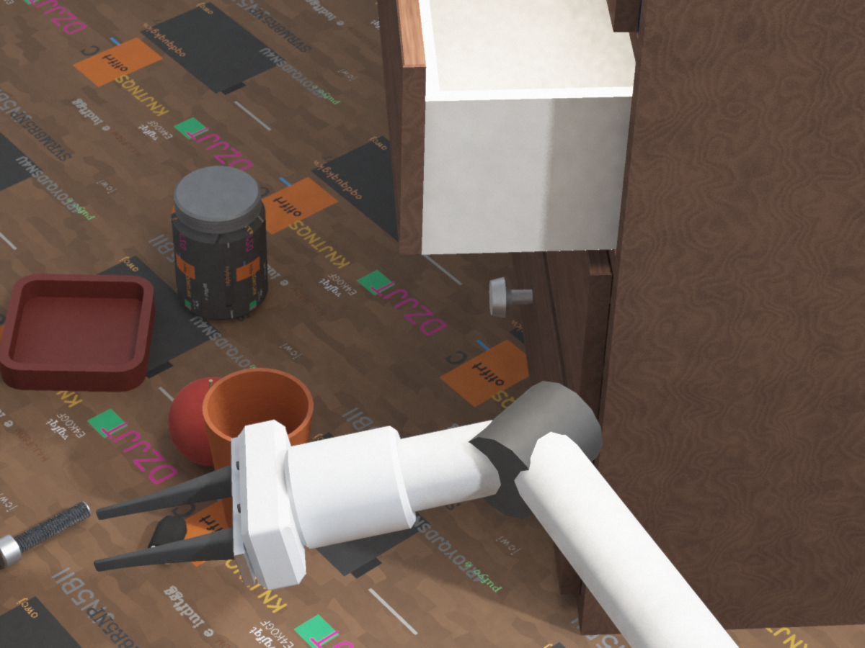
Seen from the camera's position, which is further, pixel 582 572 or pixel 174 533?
pixel 174 533

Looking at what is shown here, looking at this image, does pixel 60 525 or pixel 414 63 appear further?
pixel 60 525

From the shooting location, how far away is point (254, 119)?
1.793 m

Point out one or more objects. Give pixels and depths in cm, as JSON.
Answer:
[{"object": "bolt", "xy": [40, 533], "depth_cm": 144.6}]

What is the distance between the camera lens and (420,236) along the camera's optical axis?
3.952 feet

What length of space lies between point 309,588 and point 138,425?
19.0 centimetres

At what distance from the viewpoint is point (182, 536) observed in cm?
145.2

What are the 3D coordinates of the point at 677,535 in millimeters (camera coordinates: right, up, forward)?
(148, -128, 1352)

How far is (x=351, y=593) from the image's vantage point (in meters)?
1.431

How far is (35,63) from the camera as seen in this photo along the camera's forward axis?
184.2 centimetres

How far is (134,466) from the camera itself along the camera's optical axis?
150.9 cm

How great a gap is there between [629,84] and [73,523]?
1.518 feet

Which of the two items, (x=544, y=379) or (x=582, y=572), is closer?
(x=582, y=572)

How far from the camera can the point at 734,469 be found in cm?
131.6

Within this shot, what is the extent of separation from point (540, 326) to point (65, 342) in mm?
352

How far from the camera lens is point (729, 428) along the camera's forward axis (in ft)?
4.238

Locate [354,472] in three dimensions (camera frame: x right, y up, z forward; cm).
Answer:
(-4.1, -7.9, 118.2)

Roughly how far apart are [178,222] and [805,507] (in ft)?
1.633
